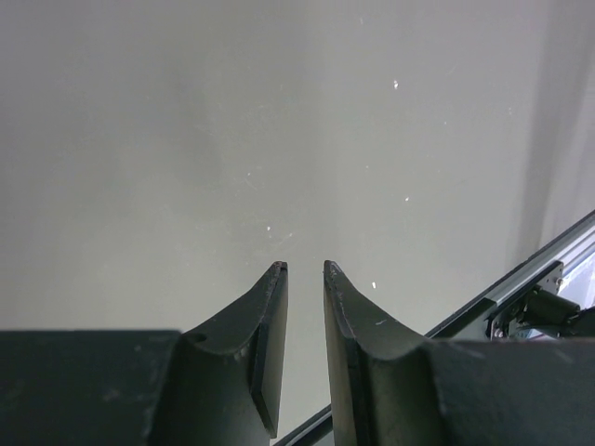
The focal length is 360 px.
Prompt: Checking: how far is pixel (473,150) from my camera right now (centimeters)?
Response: The distance from the camera to pixel (473,150) is 38.4 cm.

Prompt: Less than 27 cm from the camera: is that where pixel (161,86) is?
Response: Yes

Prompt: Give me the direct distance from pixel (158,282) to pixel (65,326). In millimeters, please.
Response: The vector from pixel (158,282) to pixel (65,326) has a length of 57 mm.

